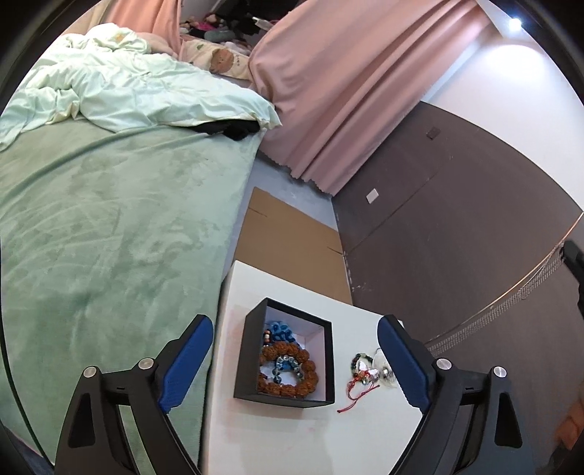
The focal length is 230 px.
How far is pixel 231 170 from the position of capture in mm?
507

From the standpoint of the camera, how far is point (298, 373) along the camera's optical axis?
268 millimetres

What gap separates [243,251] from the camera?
3.217ft

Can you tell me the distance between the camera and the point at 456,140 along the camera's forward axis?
886 mm

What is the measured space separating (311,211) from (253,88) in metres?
0.964

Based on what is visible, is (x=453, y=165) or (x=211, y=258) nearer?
(x=211, y=258)

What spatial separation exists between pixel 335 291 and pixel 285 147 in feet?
3.547

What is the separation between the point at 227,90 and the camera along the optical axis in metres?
0.603

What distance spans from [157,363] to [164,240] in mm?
265

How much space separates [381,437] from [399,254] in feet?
3.001

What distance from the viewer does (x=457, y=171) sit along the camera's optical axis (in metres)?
0.855

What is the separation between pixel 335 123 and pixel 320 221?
0.703 meters

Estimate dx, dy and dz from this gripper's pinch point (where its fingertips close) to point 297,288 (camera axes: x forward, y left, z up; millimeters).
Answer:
(256, -6, -24)

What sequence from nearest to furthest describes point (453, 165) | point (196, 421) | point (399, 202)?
1. point (196, 421)
2. point (453, 165)
3. point (399, 202)

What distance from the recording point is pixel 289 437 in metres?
0.212

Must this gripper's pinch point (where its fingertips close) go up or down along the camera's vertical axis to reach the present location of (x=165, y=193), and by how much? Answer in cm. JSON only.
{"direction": "up", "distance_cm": 14.1}

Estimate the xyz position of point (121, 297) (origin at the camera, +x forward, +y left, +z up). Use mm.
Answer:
(203, 201, -50)

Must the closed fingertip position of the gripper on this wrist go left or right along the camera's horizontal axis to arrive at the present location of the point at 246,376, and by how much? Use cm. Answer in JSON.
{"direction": "left", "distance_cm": 5.0}

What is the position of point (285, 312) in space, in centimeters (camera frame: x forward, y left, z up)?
(27.8, 1.0, -7.3)

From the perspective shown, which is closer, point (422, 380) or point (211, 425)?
point (422, 380)

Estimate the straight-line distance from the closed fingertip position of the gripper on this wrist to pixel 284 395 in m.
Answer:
0.144

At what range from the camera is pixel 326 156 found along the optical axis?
1.530m

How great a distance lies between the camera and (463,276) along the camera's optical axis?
69.6cm

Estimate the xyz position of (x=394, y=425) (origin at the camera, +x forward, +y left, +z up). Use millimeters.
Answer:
(297, -189, -320)

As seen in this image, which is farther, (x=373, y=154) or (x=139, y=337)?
(x=373, y=154)

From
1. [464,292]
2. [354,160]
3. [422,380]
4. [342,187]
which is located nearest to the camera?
[422,380]

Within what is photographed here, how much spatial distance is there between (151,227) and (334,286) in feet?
3.391
